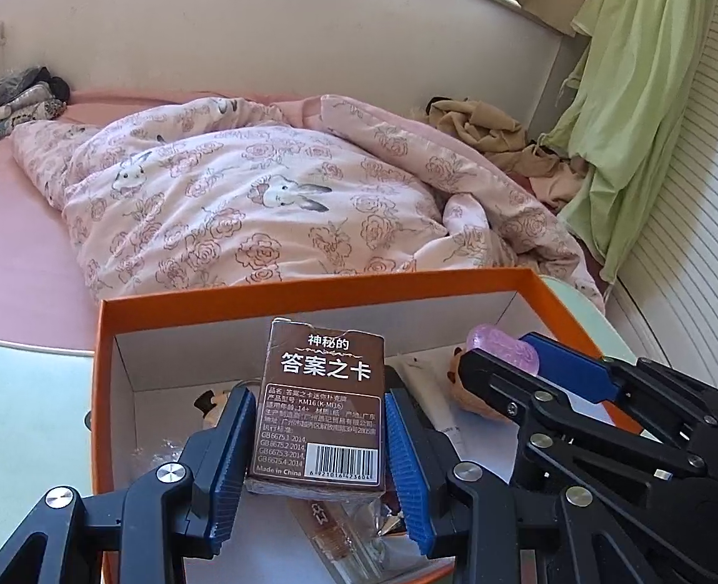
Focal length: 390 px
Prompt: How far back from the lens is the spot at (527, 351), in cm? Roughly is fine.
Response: ~17 centimeters

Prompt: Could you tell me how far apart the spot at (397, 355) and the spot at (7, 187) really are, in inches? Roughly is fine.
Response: ~36 inches

